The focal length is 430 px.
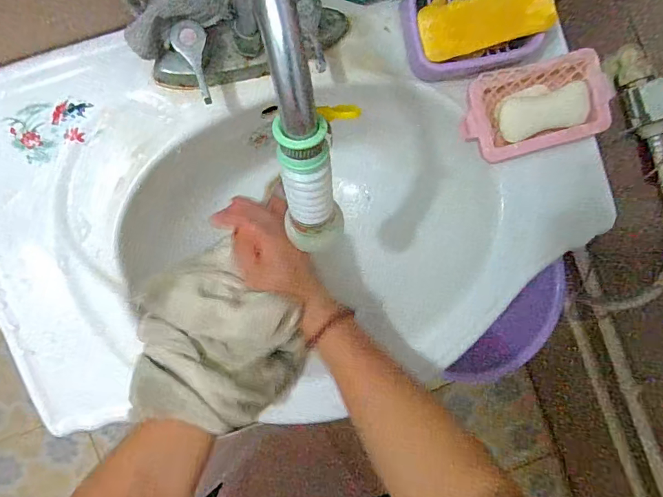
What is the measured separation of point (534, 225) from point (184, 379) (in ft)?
1.205

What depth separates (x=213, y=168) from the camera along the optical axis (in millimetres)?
492

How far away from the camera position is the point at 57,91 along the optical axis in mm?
382

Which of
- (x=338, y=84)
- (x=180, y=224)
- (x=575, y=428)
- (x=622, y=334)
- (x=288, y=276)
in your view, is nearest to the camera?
(x=288, y=276)

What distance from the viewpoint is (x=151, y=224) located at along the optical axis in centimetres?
46.3

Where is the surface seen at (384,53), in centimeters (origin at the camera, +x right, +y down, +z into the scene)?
(5.2, -19.2, 42.1)

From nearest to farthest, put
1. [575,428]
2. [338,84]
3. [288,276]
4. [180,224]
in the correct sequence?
[288,276]
[338,84]
[180,224]
[575,428]

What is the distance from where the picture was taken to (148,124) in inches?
15.47

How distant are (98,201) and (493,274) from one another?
1.309 feet

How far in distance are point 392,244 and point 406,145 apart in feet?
0.398

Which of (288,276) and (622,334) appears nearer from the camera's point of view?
(288,276)

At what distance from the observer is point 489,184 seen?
457 mm

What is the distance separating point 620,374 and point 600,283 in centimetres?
17.2

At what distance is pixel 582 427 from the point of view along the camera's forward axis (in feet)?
2.899

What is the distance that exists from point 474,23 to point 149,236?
0.387m

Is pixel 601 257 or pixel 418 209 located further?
pixel 601 257

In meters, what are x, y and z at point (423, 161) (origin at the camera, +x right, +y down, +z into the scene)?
(0.108, -0.102, 0.503)

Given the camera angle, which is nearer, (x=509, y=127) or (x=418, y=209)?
(x=509, y=127)

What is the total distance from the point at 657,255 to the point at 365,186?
45.0 centimetres

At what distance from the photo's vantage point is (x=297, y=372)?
41.0cm

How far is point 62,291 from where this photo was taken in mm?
392

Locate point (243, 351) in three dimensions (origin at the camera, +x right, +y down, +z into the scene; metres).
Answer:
(-0.074, 0.086, 0.353)

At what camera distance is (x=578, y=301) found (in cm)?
81.7
